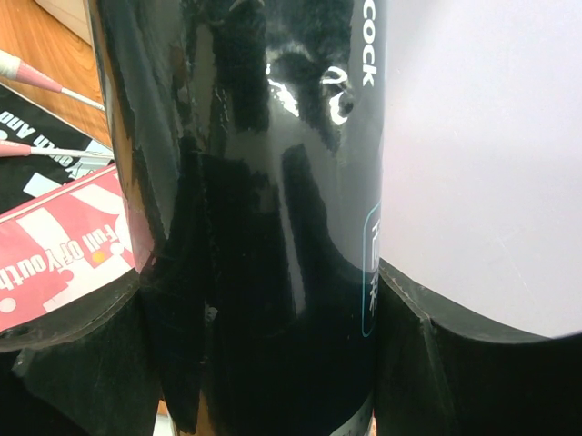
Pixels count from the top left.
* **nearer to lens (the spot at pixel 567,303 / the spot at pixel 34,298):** spot at pixel 34,298
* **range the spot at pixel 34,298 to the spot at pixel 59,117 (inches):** 8.4
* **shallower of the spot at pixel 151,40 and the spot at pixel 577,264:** spot at pixel 151,40
